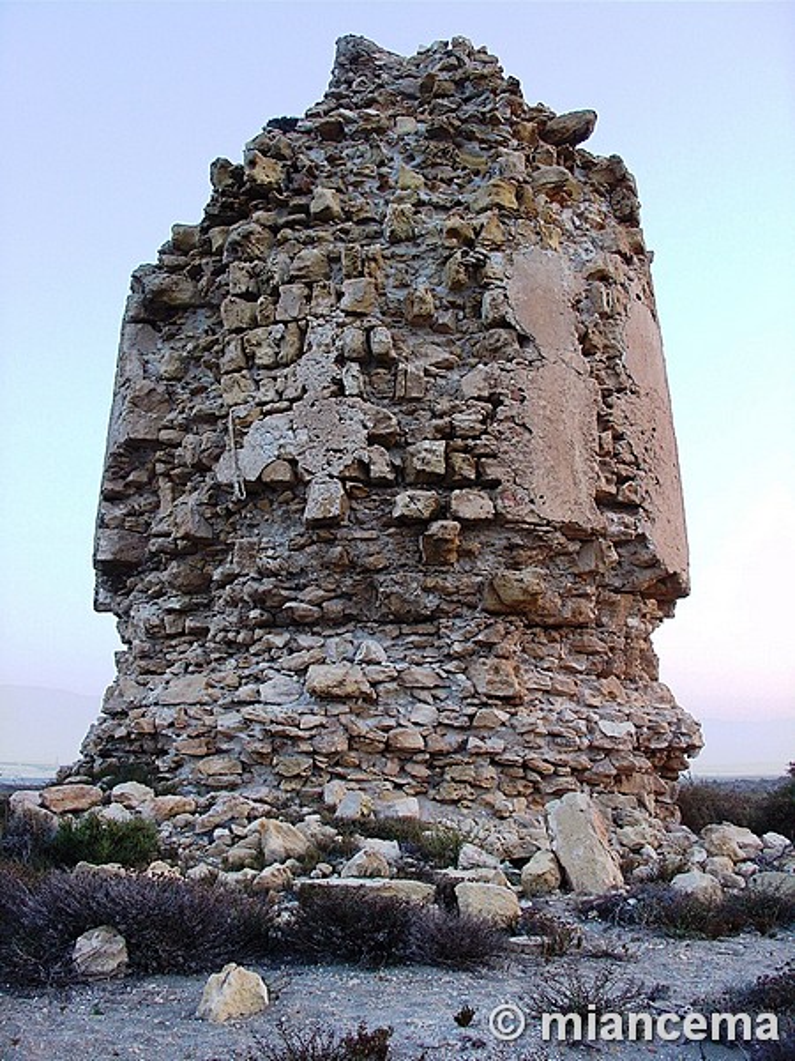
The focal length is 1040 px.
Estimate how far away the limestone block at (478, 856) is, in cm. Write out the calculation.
Edge pixels: (457, 864), (500, 864)
Real span ≈ 24.9 cm
Span in pixels = 500 − 457 = 43 px
Distance = focal length × real span / span in pixels = 1040 × 24.9 / 43 = 602.2 cm
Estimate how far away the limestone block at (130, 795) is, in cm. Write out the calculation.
Edge pixels: (112, 789), (151, 801)
Real span ≈ 28.6 cm
Span in pixels = √((151 − 112)² + (801 − 789)²) = 41 px
Distance = focal length × real span / span in pixels = 1040 × 28.6 / 41 = 725.5 cm
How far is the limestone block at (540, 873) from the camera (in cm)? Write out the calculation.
Edge pixels: (541, 850), (540, 896)
Real span ≈ 25.9 cm
Span in pixels = √((541 − 540)² + (896 − 850)²) = 46 px
Distance = focal length × real span / span in pixels = 1040 × 25.9 / 46 = 585.6 cm
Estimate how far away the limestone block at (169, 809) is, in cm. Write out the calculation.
Edge pixels: (142, 815), (194, 799)
Real span ≈ 35.6 cm
Span in pixels = √((194 − 142)² + (815 − 799)²) = 54 px
Distance = focal length × real span / span in pixels = 1040 × 35.6 / 54 = 685.6 cm
